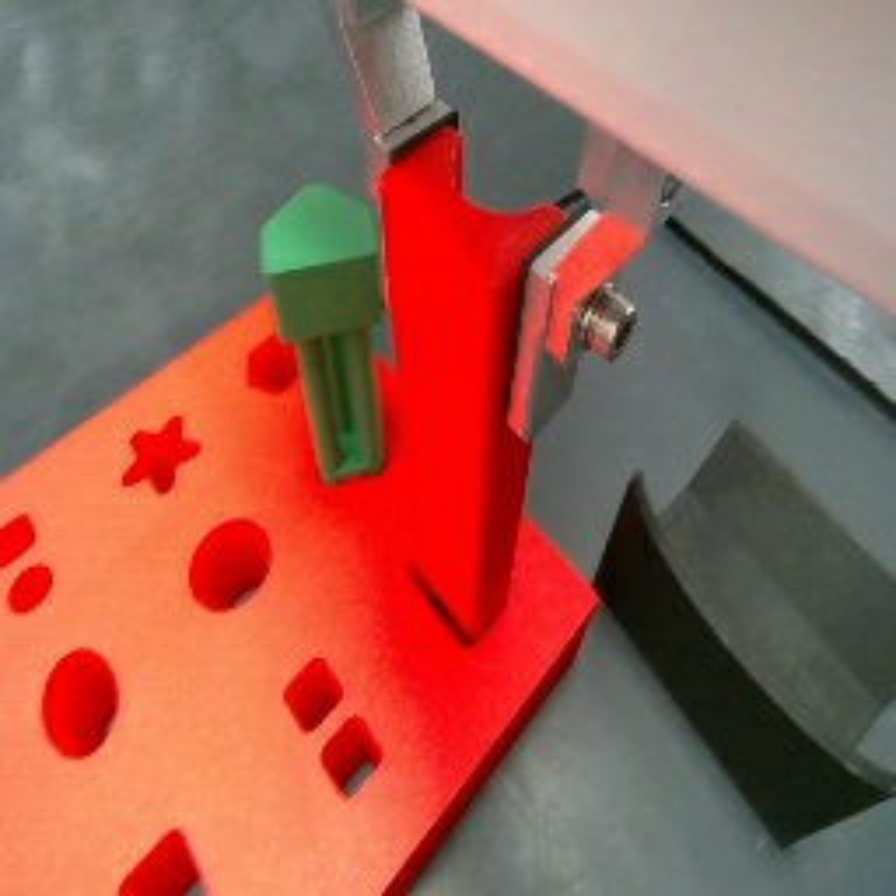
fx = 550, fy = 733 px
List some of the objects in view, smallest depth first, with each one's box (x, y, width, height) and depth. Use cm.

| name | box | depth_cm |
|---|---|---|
| green plastic peg | [259, 186, 126, 297] | 19.0 |
| red board with holes | [0, 304, 595, 592] | 22.4 |
| black curved part | [595, 427, 301, 420] | 28.0 |

